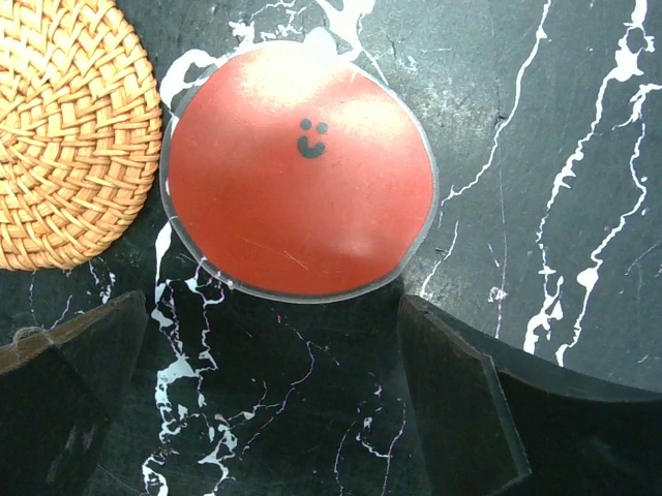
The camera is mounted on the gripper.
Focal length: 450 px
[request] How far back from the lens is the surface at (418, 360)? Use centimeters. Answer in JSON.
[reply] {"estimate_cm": 12.9}
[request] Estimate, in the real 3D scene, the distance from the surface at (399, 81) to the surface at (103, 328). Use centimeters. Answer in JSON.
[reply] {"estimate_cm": 11.2}
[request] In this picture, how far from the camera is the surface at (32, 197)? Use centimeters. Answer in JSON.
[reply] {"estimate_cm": 13.2}
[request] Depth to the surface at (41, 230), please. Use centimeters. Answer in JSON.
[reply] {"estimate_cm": 13.6}
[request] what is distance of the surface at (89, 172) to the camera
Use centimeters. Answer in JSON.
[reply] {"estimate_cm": 13.3}
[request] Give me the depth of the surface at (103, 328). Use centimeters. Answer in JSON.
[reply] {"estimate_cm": 11.2}
